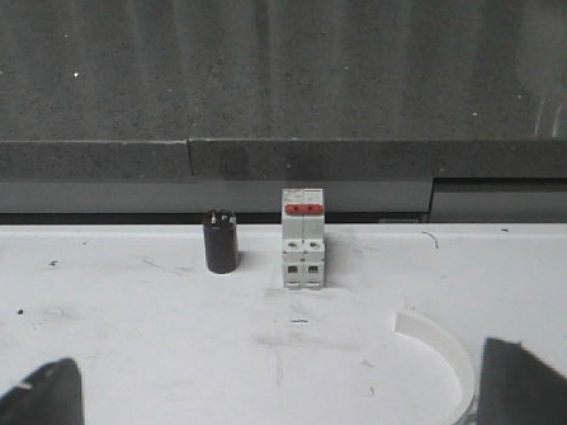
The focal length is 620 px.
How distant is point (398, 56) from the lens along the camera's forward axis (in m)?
0.714

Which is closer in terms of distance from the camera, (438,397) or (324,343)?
(438,397)

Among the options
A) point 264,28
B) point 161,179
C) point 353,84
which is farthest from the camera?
point 264,28

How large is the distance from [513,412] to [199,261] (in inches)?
18.90

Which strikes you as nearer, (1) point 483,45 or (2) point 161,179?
(2) point 161,179

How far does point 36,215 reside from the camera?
2.045ft

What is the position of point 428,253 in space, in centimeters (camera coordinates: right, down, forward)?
(13.3, 3.7, 57.7)

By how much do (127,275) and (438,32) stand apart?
48.1 cm

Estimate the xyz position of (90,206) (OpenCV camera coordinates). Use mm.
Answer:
(-190, -6, 615)

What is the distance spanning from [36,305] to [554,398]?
503mm

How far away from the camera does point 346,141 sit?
55.6 cm

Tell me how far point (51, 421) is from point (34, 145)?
509mm

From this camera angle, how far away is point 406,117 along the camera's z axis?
589 millimetres

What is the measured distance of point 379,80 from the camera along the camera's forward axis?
658mm

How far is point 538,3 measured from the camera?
86.1 cm

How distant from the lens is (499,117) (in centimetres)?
58.5

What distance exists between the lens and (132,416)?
1.417 ft

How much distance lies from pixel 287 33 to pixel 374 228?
308 mm

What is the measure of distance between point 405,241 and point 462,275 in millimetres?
64

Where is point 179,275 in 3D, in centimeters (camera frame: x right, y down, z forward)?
(-9.3, 5.7, 55.5)

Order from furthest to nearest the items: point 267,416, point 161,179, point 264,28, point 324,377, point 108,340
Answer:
point 264,28
point 161,179
point 108,340
point 324,377
point 267,416

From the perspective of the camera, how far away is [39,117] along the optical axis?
602mm

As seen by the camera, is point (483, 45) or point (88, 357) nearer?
point (88, 357)
